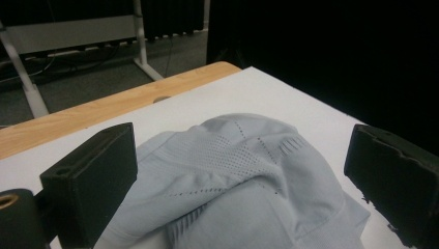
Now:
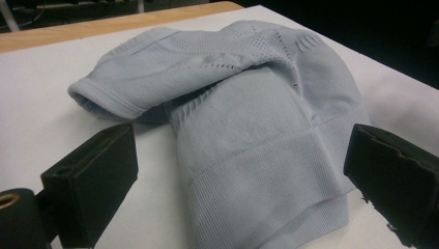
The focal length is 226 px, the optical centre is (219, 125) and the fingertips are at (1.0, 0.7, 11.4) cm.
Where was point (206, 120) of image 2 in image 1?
[197, 245]
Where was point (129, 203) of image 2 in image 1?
out of view
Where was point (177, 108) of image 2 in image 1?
[172, 223]
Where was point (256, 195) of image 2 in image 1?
out of view
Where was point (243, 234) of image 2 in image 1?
out of view
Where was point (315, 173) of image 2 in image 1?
out of view
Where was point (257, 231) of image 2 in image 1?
out of view
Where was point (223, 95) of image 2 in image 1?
[212, 217]
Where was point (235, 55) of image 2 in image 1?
[222, 176]
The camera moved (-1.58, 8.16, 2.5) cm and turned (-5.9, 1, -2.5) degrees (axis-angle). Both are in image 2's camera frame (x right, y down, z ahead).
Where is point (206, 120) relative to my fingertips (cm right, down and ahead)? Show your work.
Match in image 1: (197, 245)
Lens distortion: small
Corrected for the turn = (197, 245) rotated by (5.9, -1, 2.5) degrees = (190, 216)
Parallax in y = 216 - 120 = 96 px
Pixels from centre = 216 - 125 = 91 px
Depth = (focal length × move down - pixels from centre × move ahead) / parallax = (226 × 8.16 - 91 × 2.5) / 96 = (1844.16 - 227.5) / 96 = 1616.66 / 96 = 16.8 cm
Right of the camera = (x - centre x) × depth / focal length = (206 - 219) × 16.8 / 226 = -1.0 cm
Down from the camera = (y - centre y) × depth / focal length = (120 - 125) × 16.8 / 226 = -0.4 cm
From the fingertips = (right, down, depth) - fingertips = (-1.0, -0.4, 16.8) - (1.0, 0.7, 11.4) = (-2.0, -1.1, 5.4) cm
Between the fingers? no
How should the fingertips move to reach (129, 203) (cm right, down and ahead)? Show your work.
Match in image 1: out of view, so can't triangulate
Estimated depth ≈ 16.6 cm
Right of the camera = (x - centre x) × depth / focal length = (129 - 219) × 16.6 / 226 = -6.6 cm
Down from the camera = (y - centre y) × depth / focal length = (203 - 125) × 16.6 / 226 = 5.7 cm
From the fingertips = (right, down, depth) - fingertips = (-6.6, 5.7, 16.6) - (1.0, 0.7, 11.4) = (-7.6, 5.0, 5.2) cm
Between the fingers? no
